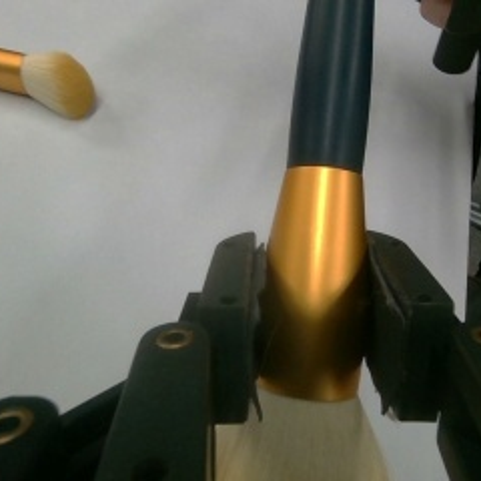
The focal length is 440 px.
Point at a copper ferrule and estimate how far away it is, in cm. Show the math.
Location: (315, 287)
Opposite edges: (312, 399), (318, 167)
Size in pixels = sqrt((318 - 312)**2 + (399 - 167)**2) = 232 px
Physical size ~ 4.2 cm
Distance from the camera = focal length * physical size / size in pixels = 440 * 4.2 / 232 = 8.0 cm
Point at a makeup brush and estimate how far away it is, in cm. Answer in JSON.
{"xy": [47, 77], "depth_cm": 21.5}
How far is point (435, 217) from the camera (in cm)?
26.5
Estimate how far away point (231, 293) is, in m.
0.071
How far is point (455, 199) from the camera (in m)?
0.281
